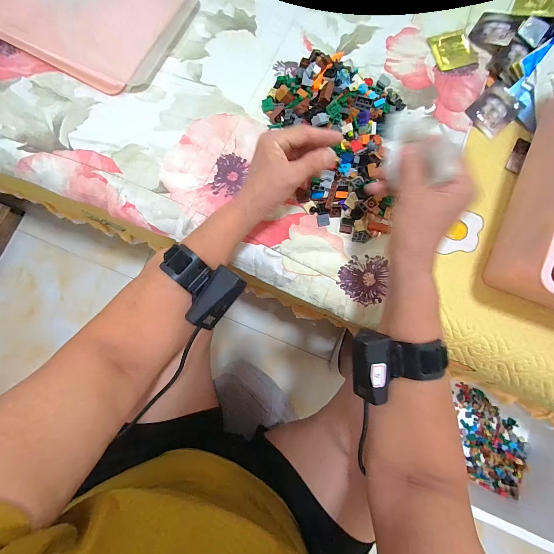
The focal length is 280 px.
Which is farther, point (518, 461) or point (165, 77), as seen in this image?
point (518, 461)

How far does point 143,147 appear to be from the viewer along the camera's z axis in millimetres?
398

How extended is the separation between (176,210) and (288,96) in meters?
0.238

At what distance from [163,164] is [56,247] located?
0.689 meters

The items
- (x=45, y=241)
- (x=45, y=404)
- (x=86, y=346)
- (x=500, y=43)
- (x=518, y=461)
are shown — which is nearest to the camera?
(x=45, y=404)

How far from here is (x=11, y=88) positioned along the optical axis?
40.9 cm

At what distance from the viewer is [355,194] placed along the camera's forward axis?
1.263ft

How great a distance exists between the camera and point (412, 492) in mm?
252

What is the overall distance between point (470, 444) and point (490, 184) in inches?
28.89

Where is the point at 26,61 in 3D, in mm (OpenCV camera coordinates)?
(-384, -331, 423)

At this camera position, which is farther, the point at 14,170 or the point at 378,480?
the point at 14,170

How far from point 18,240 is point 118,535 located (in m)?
0.989

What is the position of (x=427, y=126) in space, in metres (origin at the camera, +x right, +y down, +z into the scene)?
(0.224, -0.225, 0.411)

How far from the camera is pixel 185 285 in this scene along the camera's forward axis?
297 millimetres

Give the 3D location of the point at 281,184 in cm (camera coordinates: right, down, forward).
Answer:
(0.4, -10.0, 29.9)

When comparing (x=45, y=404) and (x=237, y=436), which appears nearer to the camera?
(x=45, y=404)

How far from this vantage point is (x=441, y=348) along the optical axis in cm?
26.6

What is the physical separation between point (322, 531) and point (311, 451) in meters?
0.142

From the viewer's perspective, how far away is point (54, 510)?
18.4 centimetres

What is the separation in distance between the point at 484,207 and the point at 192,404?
1.719 ft

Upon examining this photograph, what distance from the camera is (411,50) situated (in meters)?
0.432

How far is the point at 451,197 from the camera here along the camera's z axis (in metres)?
0.249

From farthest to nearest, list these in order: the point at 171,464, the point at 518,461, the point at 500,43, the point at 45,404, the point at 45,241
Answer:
the point at 45,241, the point at 518,461, the point at 500,43, the point at 171,464, the point at 45,404
